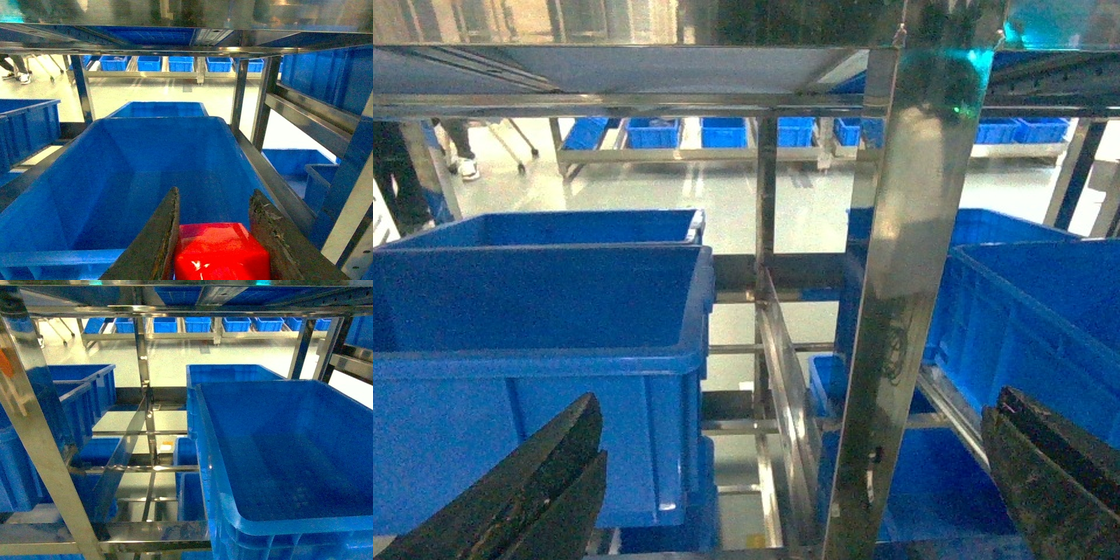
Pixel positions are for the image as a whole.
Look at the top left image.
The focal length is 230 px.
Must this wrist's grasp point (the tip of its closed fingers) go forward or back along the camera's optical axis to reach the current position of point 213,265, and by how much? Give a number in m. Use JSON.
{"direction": "back", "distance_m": 0.031}

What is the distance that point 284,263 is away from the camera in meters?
0.065

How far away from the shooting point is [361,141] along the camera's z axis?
29.8 centimetres

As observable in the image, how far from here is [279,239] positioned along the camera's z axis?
0.070 m

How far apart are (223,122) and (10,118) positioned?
659 millimetres

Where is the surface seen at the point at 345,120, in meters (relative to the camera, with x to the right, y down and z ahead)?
(0.358, -0.058, 0.531)

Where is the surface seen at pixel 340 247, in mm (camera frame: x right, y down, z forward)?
(237, 161, 365)

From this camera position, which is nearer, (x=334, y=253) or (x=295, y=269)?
(x=295, y=269)

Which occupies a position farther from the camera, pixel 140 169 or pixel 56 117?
pixel 56 117

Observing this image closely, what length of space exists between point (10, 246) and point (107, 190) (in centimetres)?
31.2

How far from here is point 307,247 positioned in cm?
6.8

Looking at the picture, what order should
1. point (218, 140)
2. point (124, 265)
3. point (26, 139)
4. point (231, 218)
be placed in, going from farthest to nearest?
point (26, 139), point (218, 140), point (231, 218), point (124, 265)

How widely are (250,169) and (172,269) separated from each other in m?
0.329

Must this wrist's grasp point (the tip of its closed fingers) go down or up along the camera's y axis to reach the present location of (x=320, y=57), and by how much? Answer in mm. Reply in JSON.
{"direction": "up", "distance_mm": 293}

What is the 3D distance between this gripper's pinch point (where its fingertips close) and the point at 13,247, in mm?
284

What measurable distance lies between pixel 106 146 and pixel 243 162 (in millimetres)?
359

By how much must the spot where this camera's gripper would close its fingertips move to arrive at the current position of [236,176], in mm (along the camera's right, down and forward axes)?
(77, 34, 329)

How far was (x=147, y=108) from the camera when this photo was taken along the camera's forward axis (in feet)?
3.368

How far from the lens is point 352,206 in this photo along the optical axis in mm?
320

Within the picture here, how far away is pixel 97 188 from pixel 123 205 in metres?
0.071

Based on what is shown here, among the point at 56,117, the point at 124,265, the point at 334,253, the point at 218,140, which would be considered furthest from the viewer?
the point at 56,117

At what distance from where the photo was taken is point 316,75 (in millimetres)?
724

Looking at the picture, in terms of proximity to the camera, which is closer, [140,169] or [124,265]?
[124,265]

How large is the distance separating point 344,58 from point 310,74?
18.2 cm

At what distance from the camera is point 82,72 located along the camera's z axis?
36.15 inches

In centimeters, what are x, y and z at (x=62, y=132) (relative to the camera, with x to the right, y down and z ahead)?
(-57.3, -6.2, 105.5)

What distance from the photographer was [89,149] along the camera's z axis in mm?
499
